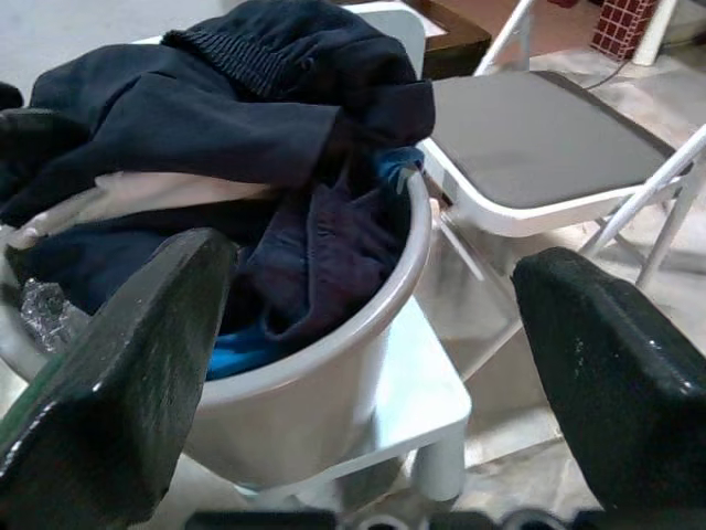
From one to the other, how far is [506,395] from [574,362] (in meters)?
0.850

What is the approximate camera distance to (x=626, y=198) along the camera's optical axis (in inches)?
23.47

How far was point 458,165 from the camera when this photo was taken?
64.5 cm

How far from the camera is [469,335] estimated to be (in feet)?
3.066

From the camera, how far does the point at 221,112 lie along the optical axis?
252mm

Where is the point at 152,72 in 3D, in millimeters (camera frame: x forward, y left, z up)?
(262, 120, 112)

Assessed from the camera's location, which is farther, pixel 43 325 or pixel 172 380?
pixel 43 325

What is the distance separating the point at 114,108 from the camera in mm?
248

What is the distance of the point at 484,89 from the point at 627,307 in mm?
831

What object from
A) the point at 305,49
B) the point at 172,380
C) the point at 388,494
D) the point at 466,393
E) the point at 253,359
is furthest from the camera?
the point at 388,494

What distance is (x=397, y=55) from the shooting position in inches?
11.84

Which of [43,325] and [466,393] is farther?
[466,393]

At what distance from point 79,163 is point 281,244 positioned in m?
0.121

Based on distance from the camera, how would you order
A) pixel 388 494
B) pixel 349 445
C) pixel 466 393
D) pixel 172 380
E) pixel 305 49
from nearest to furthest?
pixel 172 380 → pixel 305 49 → pixel 349 445 → pixel 466 393 → pixel 388 494

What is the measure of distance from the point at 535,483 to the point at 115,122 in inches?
31.94

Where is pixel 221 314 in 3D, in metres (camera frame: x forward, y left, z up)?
(0.100, 0.030, -0.012)

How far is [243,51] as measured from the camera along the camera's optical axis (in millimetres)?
313

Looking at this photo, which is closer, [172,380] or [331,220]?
[172,380]

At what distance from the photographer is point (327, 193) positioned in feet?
0.910

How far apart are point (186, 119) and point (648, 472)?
250mm

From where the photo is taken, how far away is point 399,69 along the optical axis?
0.304 metres

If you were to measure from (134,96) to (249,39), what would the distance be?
0.113 m

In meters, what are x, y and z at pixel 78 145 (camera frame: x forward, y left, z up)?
(0.257, 0.161, 0.068)
